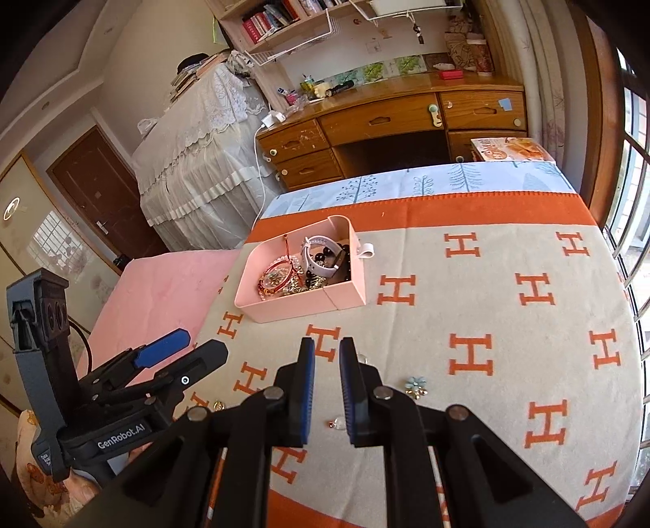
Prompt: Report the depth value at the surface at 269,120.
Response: about 1015 millimetres

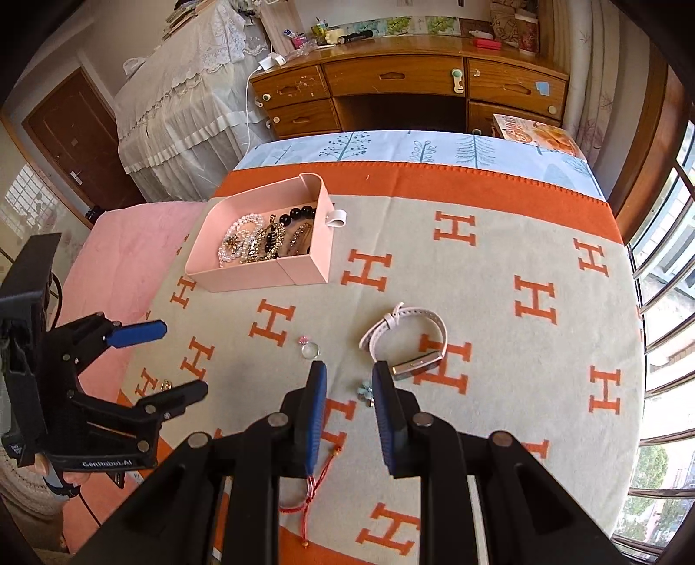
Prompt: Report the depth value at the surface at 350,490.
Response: about 178 millimetres

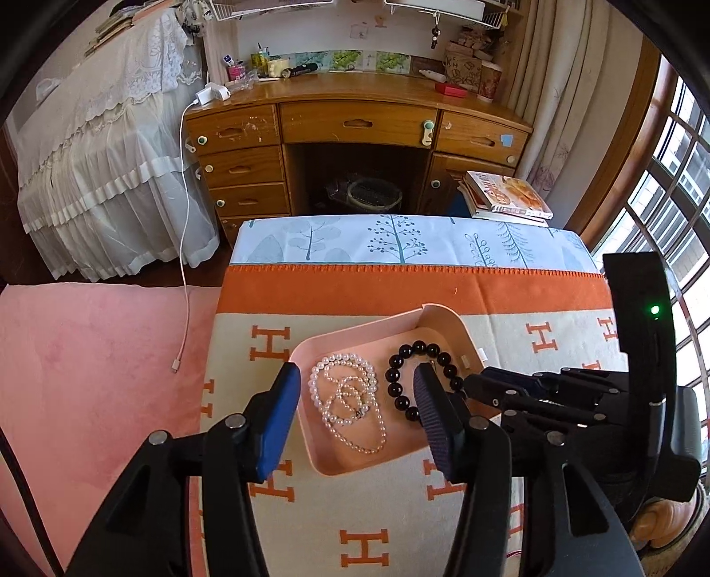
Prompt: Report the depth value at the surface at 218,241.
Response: about 1169 millimetres

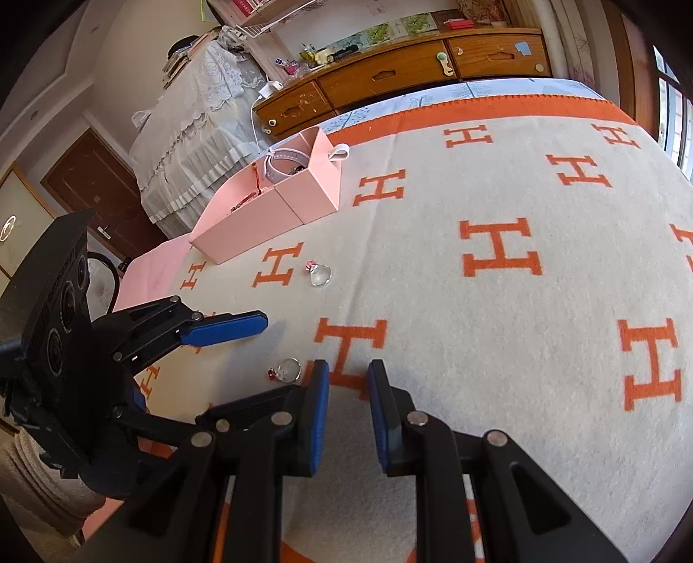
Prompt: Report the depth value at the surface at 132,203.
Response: about 2247 millimetres

